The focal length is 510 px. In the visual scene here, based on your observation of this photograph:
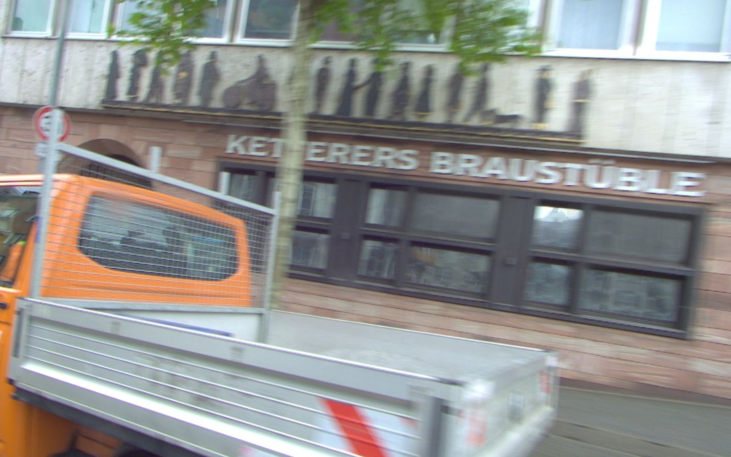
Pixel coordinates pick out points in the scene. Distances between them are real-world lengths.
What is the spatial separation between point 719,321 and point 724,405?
52.6 inches

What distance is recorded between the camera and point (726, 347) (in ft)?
29.4

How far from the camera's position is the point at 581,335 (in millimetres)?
9357

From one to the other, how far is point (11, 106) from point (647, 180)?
13891 millimetres

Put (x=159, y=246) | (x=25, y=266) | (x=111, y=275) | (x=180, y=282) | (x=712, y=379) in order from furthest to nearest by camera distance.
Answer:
(x=712, y=379)
(x=25, y=266)
(x=180, y=282)
(x=159, y=246)
(x=111, y=275)

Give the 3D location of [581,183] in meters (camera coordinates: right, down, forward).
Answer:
(3.83, -0.73, 9.71)

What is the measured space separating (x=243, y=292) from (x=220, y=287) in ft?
0.71

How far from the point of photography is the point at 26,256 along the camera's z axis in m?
3.12

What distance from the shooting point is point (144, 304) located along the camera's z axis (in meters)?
2.66

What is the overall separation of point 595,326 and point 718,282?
2022 millimetres

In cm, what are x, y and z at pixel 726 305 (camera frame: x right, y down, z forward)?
(597, 127, 905)

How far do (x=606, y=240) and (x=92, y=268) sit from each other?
13981 mm

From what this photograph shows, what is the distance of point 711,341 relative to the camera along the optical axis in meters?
9.03

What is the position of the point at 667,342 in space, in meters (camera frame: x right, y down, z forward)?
(5.14, 1.91, 9.17)

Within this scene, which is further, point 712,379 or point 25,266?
point 712,379

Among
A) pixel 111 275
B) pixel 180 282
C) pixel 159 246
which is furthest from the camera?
pixel 180 282

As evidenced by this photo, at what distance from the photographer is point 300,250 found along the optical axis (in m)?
3.96

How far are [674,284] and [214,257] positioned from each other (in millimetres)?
9113

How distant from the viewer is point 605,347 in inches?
365

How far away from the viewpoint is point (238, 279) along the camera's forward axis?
3.29 meters

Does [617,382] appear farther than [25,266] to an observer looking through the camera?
Yes

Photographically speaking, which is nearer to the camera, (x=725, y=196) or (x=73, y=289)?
(x=73, y=289)

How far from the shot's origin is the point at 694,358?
902 cm
